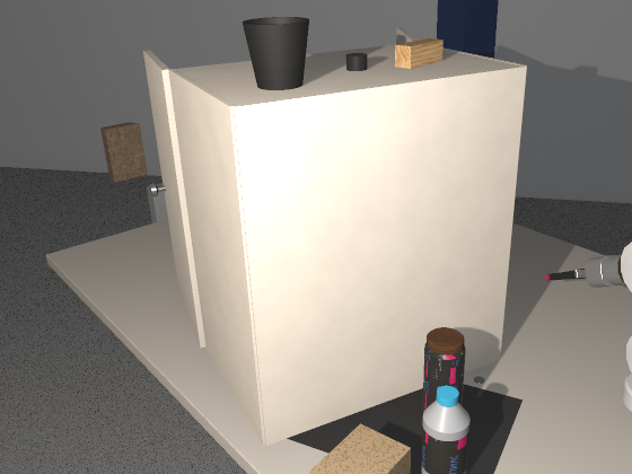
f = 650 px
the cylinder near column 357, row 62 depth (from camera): 38.2 in
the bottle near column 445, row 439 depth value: 34.7 in
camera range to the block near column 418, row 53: 38.5 in
